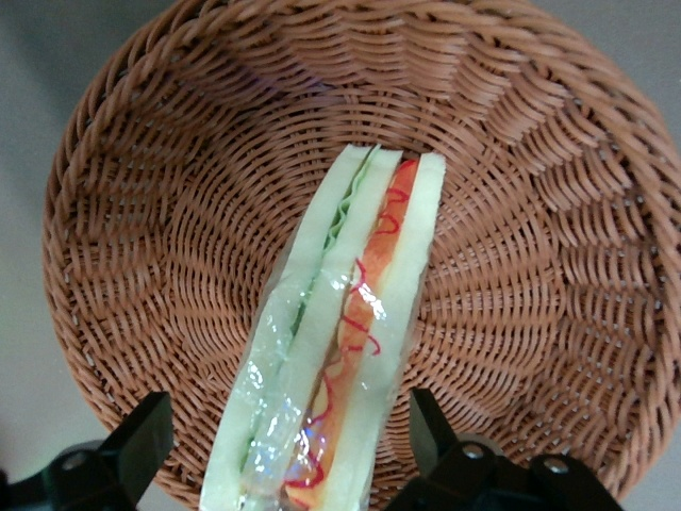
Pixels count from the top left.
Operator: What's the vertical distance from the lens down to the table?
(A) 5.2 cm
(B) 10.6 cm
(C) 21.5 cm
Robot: C
